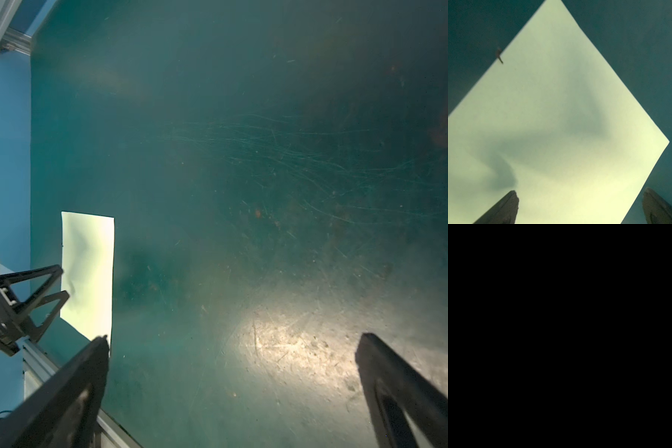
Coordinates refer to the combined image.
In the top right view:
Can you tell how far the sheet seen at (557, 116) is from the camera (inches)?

Around 4.4 inches

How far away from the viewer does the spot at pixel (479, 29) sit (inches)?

Around 3.8 inches

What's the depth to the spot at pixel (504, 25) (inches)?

Around 3.9 inches

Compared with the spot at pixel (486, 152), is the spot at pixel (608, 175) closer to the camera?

No

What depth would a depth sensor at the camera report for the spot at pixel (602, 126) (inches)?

Around 4.8 inches

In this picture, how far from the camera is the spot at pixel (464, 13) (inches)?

Around 3.7 inches

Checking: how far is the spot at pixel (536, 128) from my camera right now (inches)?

Around 4.3 inches

